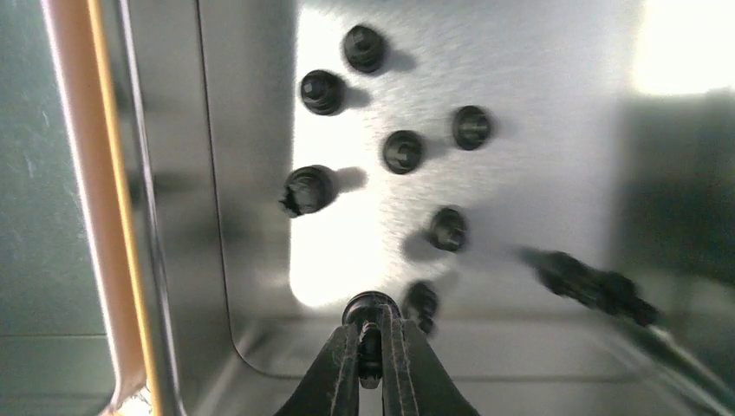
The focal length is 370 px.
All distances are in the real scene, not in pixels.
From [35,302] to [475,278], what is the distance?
18.2cm

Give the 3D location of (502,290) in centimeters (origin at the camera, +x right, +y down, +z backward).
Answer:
(5.3, 3.2, -14.9)

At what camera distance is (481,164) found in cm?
13.9

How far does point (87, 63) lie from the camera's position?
8.5cm

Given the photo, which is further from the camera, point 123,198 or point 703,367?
point 703,367

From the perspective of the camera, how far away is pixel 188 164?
0.403 feet

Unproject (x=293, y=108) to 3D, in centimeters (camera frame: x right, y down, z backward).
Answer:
(-2.8, -3.8, -13.7)

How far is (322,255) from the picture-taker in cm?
14.8

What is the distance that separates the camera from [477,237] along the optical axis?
0.145 m

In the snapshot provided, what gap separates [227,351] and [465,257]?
4.06 inches

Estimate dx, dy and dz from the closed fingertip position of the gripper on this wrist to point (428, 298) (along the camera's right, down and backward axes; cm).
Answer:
(2.1, 0.0, -5.1)

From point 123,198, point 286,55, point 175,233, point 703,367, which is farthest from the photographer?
point 703,367

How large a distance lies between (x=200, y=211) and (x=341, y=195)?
0.051 m

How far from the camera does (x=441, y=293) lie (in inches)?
5.92

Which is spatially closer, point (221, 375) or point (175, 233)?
point (175, 233)

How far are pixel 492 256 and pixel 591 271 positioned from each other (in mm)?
40

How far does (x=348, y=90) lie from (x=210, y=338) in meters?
0.103

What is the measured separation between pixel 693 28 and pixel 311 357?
187 millimetres

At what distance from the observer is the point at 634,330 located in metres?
0.150

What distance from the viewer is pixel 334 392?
0.199 ft

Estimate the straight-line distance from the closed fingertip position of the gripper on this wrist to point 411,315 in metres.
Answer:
0.053

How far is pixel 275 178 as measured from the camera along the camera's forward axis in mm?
142

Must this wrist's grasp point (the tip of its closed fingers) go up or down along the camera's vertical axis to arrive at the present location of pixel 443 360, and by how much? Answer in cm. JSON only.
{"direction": "down", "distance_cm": 2.9}

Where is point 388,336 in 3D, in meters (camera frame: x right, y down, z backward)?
(0.004, 0.028, -0.084)

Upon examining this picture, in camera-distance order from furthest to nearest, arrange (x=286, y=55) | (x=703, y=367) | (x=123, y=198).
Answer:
1. (x=703, y=367)
2. (x=286, y=55)
3. (x=123, y=198)

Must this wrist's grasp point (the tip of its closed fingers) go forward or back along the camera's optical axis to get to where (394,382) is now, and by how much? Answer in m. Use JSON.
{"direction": "back", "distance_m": 0.029}

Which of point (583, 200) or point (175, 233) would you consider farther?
point (583, 200)
